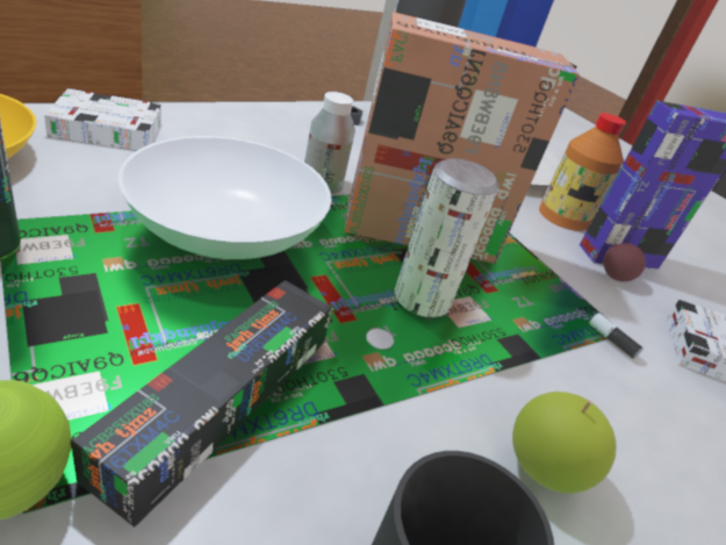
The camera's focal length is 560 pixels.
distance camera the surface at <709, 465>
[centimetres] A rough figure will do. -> About 44 centimeters
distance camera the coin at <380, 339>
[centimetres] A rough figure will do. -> About 46 centimeters
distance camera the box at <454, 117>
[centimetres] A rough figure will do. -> About 51 centimeters
